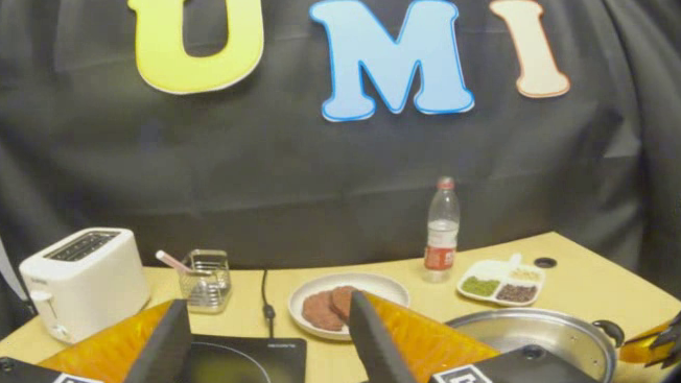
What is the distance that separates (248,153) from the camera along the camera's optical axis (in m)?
0.707

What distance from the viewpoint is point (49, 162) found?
1.960 ft

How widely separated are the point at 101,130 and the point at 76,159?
0.111m

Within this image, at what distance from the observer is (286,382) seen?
0.340 meters

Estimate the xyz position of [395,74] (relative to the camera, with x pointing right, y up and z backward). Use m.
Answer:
(0.139, 0.299, -0.728)

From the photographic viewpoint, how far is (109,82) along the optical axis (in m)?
0.599

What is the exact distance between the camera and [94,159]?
24.76 inches

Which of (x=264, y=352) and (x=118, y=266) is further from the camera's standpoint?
(x=118, y=266)

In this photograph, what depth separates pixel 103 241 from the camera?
475 mm

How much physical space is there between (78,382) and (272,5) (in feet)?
2.662

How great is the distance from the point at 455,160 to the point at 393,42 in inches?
13.62

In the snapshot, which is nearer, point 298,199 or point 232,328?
point 232,328

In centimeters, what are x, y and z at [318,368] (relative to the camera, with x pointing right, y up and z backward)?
(-1.4, -29.6, -42.8)

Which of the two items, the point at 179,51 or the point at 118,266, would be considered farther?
the point at 179,51

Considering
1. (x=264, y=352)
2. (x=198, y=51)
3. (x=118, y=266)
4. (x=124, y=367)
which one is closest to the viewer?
(x=124, y=367)

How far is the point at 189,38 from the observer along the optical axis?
2.077 ft

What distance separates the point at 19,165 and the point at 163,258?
22.32 inches

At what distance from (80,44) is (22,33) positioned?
0.255m

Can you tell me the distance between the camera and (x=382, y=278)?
2.109ft

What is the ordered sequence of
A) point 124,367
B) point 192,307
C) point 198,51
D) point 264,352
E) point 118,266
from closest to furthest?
point 124,367 → point 264,352 → point 118,266 → point 192,307 → point 198,51

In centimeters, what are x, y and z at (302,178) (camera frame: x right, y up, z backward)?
(-8.4, 3.1, -74.1)

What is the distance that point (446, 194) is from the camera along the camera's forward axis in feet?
2.108

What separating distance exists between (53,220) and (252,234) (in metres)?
0.545
